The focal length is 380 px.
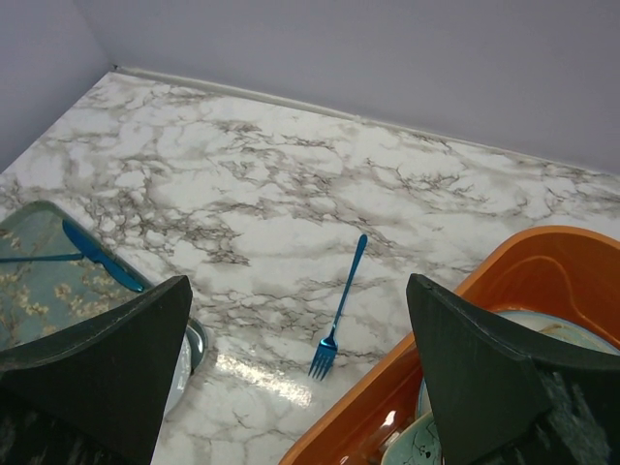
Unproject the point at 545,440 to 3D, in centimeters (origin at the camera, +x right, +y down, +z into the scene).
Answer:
(4.0, 3.5, 6.4)

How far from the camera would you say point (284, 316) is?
1.642 feet

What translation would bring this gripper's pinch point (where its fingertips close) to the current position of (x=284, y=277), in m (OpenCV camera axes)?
(-0.033, 0.040, 0.382)

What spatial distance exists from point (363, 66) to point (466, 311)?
0.593 metres

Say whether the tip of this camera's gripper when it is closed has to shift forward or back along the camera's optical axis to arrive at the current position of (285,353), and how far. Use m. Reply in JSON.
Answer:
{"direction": "forward", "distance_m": 0.326}

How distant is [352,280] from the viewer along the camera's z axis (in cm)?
51.7

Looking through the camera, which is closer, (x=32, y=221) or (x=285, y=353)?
(x=285, y=353)

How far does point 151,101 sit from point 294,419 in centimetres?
67.5

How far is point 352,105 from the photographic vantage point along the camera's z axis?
691 mm

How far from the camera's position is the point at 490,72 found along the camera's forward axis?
532 mm

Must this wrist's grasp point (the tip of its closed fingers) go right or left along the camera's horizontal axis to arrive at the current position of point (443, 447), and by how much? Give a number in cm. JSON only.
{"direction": "right", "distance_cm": 4.4}

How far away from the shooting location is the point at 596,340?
335mm

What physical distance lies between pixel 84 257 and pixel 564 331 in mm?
626

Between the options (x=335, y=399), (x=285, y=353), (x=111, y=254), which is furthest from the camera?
(x=111, y=254)

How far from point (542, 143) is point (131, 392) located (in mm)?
658

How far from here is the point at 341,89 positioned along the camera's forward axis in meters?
0.674

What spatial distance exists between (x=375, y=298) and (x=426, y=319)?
0.385m

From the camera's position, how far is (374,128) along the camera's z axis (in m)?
0.671

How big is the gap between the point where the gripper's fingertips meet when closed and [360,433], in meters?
0.305

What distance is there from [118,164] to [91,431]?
0.701 metres

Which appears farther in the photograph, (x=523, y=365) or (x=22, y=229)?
(x=22, y=229)

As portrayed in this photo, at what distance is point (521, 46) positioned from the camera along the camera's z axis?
488 mm

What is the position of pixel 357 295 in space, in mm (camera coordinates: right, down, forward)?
(60, 81, 505)

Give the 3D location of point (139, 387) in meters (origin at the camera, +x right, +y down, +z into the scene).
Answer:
(-0.048, 0.042, 0.105)

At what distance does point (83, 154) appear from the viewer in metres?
0.715

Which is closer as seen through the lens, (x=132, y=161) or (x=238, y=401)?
(x=238, y=401)

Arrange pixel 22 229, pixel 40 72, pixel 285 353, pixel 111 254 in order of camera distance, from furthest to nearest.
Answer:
pixel 40 72
pixel 22 229
pixel 111 254
pixel 285 353
